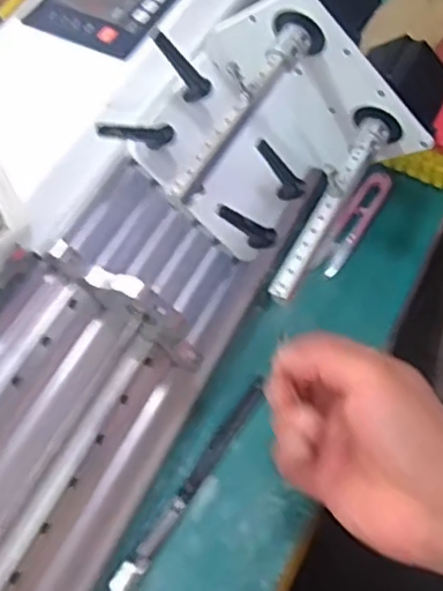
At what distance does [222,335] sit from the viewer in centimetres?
53.1

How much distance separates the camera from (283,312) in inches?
21.06

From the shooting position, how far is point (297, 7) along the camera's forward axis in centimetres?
41.3

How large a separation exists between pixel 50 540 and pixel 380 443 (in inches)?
7.35

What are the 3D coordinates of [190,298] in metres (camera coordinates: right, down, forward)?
(-0.019, -0.001, 0.508)

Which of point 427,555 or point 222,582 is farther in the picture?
point 222,582

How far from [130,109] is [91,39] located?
66 mm

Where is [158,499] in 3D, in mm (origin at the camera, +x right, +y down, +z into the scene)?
(-36, 121, 500)

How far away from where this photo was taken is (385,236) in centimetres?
56.1

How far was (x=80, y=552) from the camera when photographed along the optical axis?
0.467m

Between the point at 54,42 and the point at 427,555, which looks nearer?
the point at 427,555

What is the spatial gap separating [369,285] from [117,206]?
19.6 cm

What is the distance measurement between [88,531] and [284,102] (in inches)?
11.50

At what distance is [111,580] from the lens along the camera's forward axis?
48.5 cm

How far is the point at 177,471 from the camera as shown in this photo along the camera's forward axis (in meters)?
0.509

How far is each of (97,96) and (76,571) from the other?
0.937 feet

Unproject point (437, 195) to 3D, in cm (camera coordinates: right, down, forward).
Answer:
(17.3, -8.0, 56.9)

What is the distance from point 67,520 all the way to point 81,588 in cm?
5.1

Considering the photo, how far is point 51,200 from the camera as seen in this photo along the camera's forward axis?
1.540ft

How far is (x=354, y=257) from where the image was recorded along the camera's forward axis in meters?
0.558
